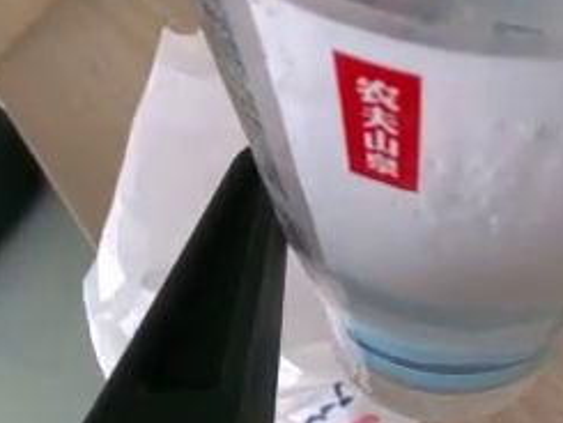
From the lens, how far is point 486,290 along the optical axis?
0.284ft

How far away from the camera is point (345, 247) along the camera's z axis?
88mm

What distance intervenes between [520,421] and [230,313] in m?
0.21

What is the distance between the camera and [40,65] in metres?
0.59

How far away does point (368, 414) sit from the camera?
260 mm

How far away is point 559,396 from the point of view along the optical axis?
0.882ft

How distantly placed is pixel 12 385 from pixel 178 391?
1.61m

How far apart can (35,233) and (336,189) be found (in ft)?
5.92

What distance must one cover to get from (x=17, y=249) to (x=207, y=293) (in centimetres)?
179.8

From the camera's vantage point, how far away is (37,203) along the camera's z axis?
183.2cm

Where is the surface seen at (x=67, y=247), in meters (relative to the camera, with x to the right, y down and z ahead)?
(-0.456, 0.076, 1.714)

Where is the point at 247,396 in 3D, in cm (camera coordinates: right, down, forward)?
(-0.4, 2.1, 8.7)

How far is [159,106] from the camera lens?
285 mm

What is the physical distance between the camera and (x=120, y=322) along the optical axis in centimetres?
25.1

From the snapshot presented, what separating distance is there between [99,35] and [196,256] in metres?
0.50

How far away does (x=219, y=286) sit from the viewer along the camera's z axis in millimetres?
98

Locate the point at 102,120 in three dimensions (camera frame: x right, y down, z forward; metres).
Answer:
(-0.115, -0.060, 0.511)
